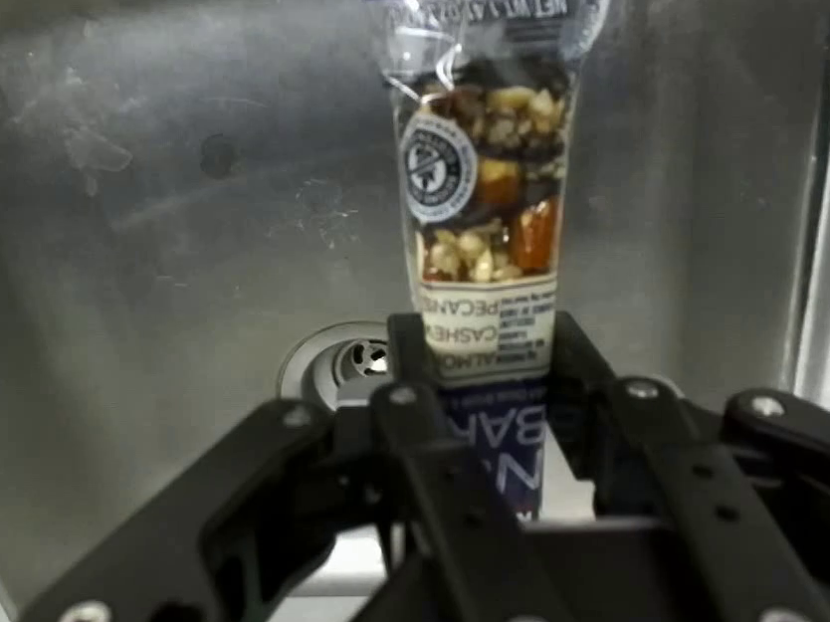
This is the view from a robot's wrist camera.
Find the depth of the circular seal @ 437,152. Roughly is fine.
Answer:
5 inches
